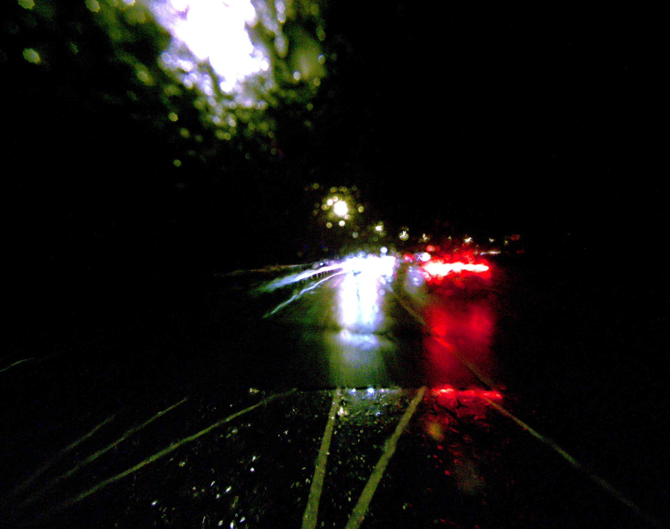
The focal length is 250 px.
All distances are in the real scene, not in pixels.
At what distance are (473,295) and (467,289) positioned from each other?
0.75 ft

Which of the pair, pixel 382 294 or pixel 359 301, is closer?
pixel 359 301

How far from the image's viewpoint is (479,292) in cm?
678

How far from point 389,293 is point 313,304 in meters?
3.54

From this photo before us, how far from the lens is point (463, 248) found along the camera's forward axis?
22.6 feet

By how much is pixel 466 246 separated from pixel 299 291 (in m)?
7.58

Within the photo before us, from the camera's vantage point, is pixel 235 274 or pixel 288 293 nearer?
pixel 288 293

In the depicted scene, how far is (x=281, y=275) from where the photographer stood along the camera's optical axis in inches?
759

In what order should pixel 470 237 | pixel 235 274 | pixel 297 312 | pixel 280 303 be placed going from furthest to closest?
1. pixel 235 274
2. pixel 280 303
3. pixel 297 312
4. pixel 470 237

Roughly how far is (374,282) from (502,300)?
9031 millimetres

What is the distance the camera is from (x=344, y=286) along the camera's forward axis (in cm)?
1404

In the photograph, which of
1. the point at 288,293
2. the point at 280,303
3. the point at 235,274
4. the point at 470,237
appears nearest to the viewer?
the point at 470,237

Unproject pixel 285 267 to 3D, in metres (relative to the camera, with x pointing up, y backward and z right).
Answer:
(-0.23, -20.03, -3.93)

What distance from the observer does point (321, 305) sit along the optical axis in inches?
352

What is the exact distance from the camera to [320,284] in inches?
602

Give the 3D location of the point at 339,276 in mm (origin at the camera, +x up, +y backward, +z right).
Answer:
(-1007, -21227, 389)

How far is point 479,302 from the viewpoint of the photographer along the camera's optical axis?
6.75 meters

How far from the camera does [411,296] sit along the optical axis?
9746mm

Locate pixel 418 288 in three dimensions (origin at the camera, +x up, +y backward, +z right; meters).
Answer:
(-0.93, -9.89, 3.27)

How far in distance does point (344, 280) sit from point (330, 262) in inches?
735

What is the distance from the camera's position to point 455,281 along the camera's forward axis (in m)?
6.92

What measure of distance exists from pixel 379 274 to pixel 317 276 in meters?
5.97

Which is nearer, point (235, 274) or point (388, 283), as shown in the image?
point (235, 274)
